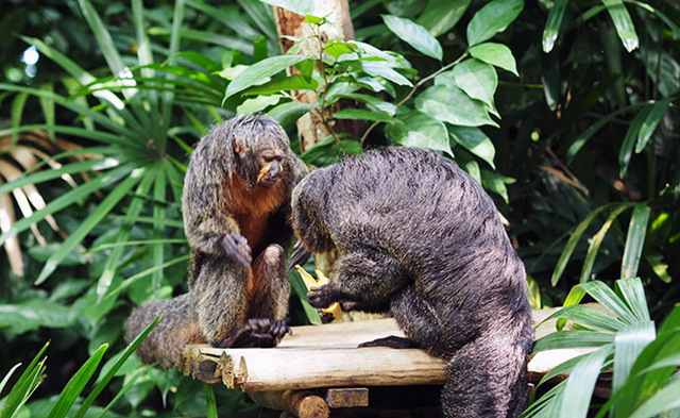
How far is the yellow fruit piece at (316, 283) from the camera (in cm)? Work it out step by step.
Edge pixels: (301, 266), (330, 321)
Physical span: about 29.0 cm
Span in the image = sqrt((330 - 301)^2 + (321 - 266)^2) = 62 px
Focal length: about 690 px
Distance = focal length * physical span / span in the image = 690 * 29.0 / 62 = 322.7 cm
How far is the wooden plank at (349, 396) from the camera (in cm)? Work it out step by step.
Edge pixels: (324, 399), (368, 397)
Physical span: about 16.5 cm
Span in the image = sqrt((368 - 324)^2 + (399 - 397)^2) = 44 px
Distance = focal length * physical span / span in the image = 690 * 16.5 / 44 = 258.8 cm
